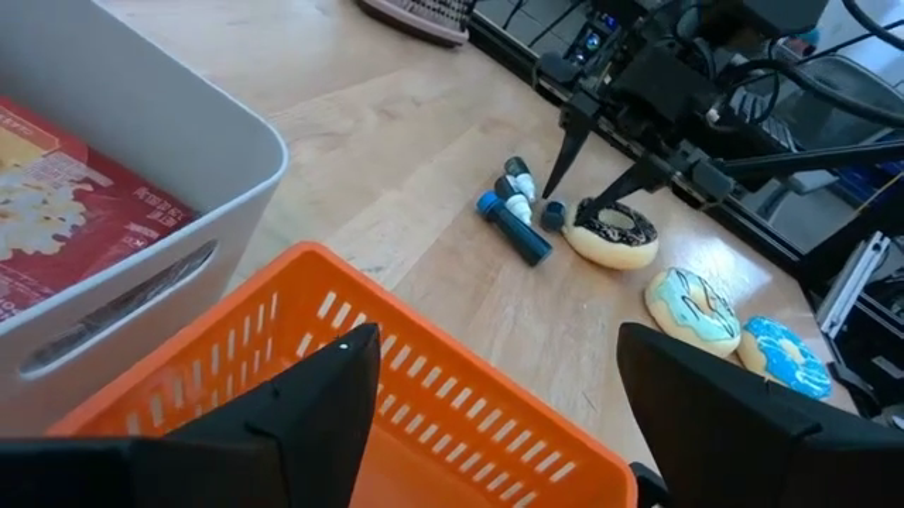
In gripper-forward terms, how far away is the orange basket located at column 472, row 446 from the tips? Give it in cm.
5.3 centimetres.
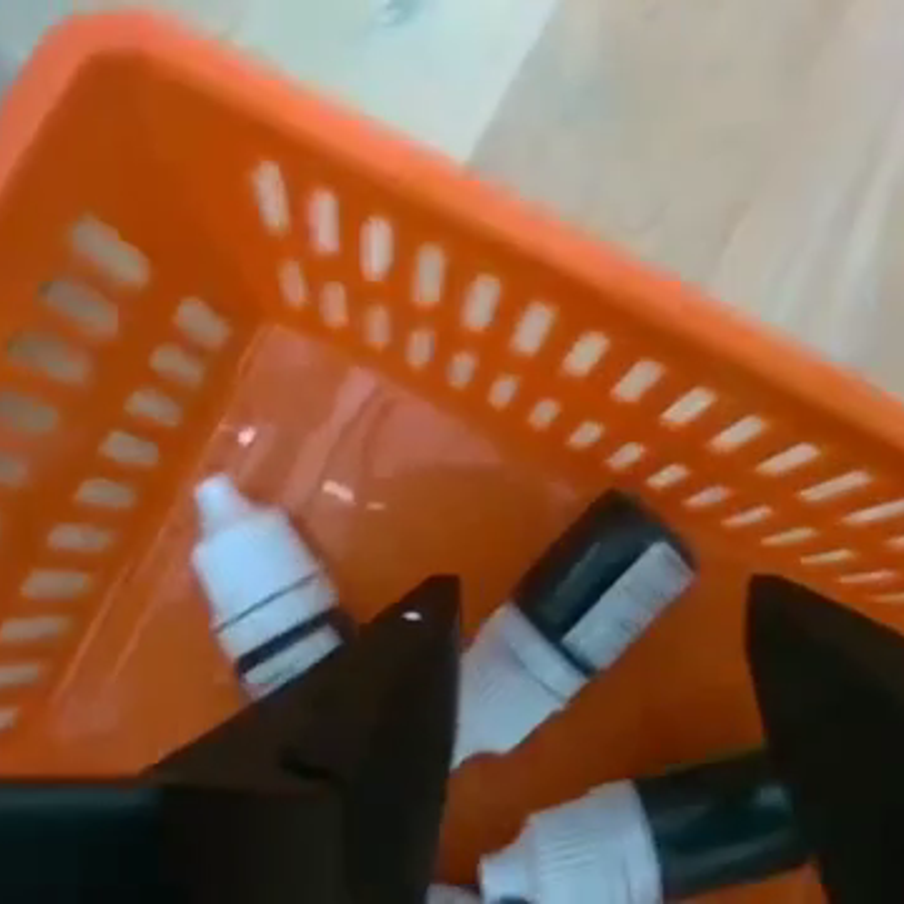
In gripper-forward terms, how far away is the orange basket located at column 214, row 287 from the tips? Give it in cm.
2.1 centimetres.
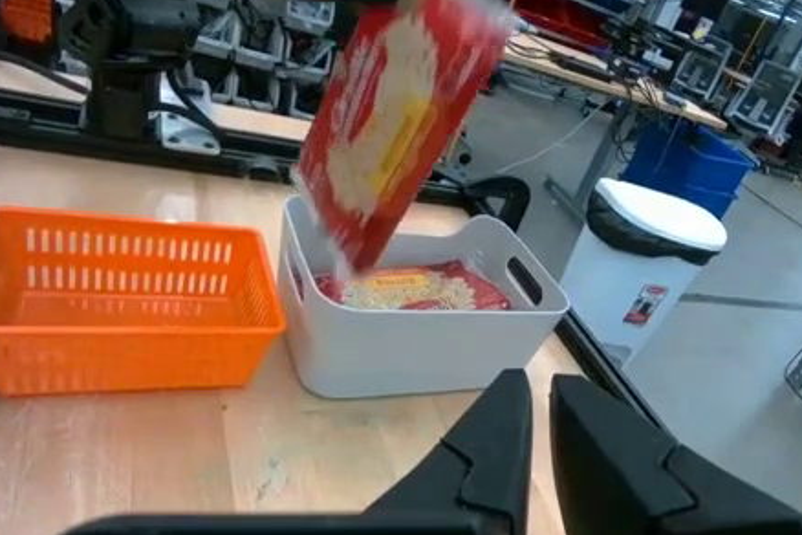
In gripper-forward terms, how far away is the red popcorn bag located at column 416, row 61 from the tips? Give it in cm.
22.5 centimetres.
